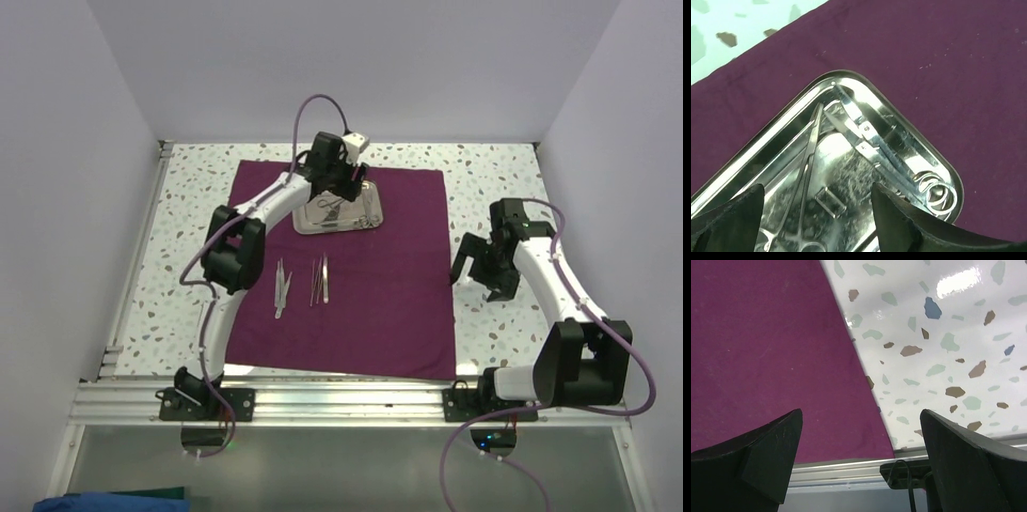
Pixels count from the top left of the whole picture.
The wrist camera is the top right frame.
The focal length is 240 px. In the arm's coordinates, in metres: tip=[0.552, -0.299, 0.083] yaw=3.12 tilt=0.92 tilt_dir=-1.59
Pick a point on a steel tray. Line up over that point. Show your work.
Steel tray: pixel (843, 173)
Spot straight below the gripper: (820, 180)
Offset right in the image ≈ 0.020 m
Offset up in the image ≈ 0.006 m
Image right, in the arm's axes = (cos(yaw), sin(yaw)) = (cos(3.12), sin(3.12)) = (-1.000, 0.022)
Image up, in the arm's axes = (-sin(yaw), cos(yaw)) = (-0.022, -1.000)
Move = offset right × image right + offset up × image up = 0.020 × (-1.000, 0.022) + 0.006 × (-0.022, -1.000) = (-0.020, -0.006) m
Target = tip + move = (0.552, -0.299) + (-0.020, -0.006) = (0.532, -0.305) m
Length of the move = √((-0.020)² + (-0.006)²) = 0.021 m
Lined up to begin with (within 0.02 m)? 0.021 ≥ 0.02, so no
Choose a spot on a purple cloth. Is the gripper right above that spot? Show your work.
Purple cloth: pixel (939, 56)
Spot straight below the gripper: (820, 180)
Offset right in the image ≈ 0.108 m
Offset up in the image ≈ 0.111 m
Image right, in the arm's axes = (cos(yaw), sin(yaw)) = (cos(3.12), sin(3.12)) = (-1.000, 0.022)
Image up, in the arm's axes = (-sin(yaw), cos(yaw)) = (-0.022, -1.000)
Move = offset right × image right + offset up × image up = 0.108 × (-1.000, 0.022) + 0.111 × (-0.022, -1.000) = (-0.110, -0.109) m
Target = tip + move = (0.552, -0.299) + (-0.110, -0.109) = (0.442, -0.408) m
Length of the move = √((-0.110)² + (-0.109)²) = 0.155 m
Lined up (within 0.02 m)? 0.155 ≥ 0.02, so no
